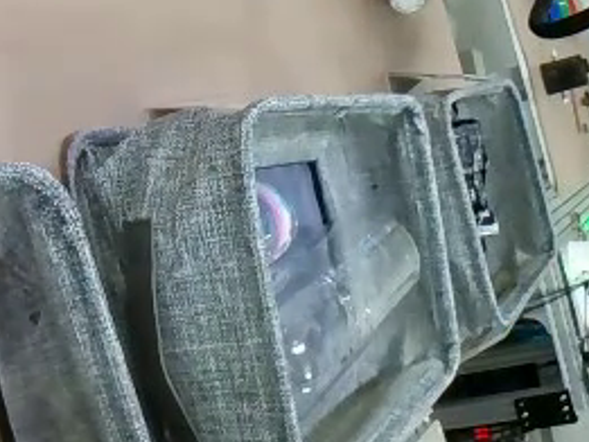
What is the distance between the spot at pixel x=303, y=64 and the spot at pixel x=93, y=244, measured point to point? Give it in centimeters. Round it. Around 32 cm.
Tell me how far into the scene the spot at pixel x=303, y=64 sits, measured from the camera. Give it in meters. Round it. 0.69 m or so.
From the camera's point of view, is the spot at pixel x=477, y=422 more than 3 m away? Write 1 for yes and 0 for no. 0
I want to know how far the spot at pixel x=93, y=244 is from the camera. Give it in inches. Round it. The depth is 17 in.
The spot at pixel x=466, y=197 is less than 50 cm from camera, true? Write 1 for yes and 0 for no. 0
